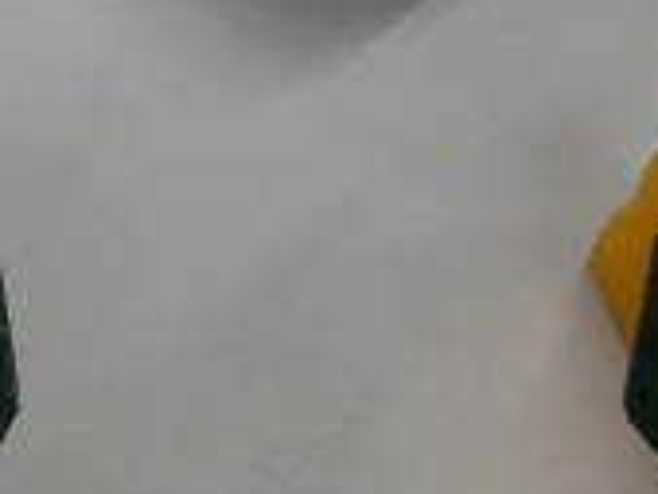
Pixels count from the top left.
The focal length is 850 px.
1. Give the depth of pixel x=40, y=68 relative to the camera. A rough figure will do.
24 centimetres
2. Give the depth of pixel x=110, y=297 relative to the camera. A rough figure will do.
21 centimetres
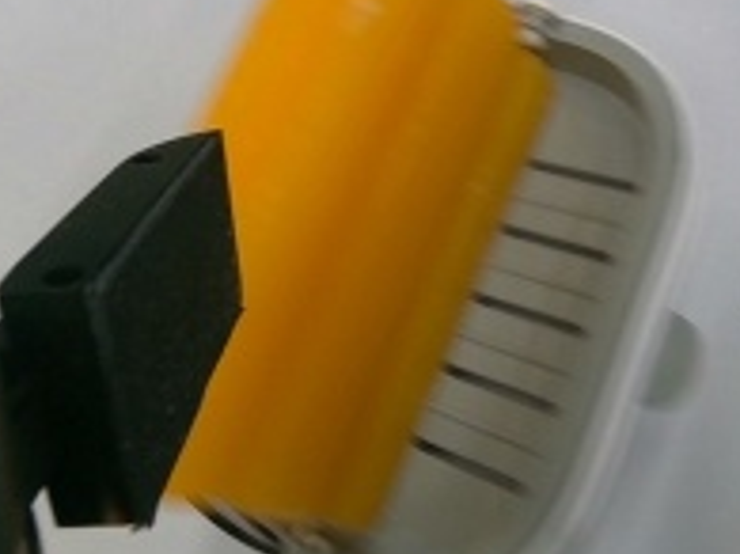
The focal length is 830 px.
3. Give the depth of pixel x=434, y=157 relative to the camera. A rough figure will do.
17 centimetres
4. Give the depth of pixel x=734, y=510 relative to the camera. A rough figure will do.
20 centimetres
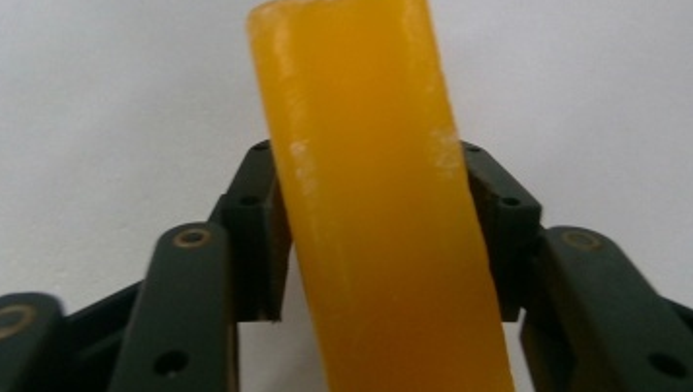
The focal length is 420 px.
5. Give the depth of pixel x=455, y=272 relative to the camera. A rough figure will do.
8 centimetres
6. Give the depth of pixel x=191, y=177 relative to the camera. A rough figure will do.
13 centimetres
